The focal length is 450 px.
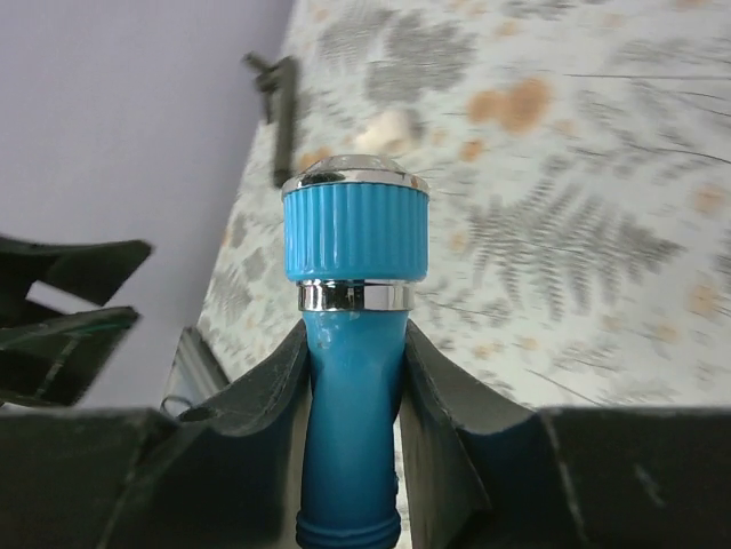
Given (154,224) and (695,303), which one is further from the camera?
(154,224)

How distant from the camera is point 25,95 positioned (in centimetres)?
59.5

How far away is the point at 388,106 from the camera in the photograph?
481mm

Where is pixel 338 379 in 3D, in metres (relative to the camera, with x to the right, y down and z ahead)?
(-0.006, 0.025, 0.107)

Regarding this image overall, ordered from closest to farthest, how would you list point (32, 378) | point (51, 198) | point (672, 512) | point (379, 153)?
1. point (672, 512)
2. point (32, 378)
3. point (379, 153)
4. point (51, 198)

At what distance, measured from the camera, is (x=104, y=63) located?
629mm

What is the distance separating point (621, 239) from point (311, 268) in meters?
0.254

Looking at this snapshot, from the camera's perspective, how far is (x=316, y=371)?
0.356 ft

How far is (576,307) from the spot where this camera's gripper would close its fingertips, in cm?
21.4

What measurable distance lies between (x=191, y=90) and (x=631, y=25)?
0.622 metres

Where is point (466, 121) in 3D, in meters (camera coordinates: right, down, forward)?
(0.092, -0.137, 0.397)

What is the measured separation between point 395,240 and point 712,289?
234mm

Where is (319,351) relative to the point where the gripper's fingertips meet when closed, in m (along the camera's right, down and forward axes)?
(-0.009, 0.001, -0.038)

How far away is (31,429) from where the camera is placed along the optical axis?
0.034m

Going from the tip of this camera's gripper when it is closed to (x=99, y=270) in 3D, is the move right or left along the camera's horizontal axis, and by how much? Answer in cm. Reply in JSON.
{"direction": "left", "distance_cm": 20.5}

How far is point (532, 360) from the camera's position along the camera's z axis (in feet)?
1.061

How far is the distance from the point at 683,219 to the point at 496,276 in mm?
130

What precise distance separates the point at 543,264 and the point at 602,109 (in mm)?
114

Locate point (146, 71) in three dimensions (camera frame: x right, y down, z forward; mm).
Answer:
(-324, -305, 661)

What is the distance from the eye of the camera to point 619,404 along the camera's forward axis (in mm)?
277

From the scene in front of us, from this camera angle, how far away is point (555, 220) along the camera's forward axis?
1.063 ft

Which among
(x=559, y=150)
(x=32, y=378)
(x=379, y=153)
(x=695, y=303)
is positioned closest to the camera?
(x=695, y=303)

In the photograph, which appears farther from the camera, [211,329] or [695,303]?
[211,329]

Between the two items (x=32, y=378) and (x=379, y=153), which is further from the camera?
(x=379, y=153)

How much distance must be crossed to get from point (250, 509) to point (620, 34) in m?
0.368

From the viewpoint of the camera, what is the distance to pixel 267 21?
0.728 m

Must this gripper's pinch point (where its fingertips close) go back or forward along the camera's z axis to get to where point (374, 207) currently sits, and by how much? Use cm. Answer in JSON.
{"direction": "back", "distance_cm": 4.1}
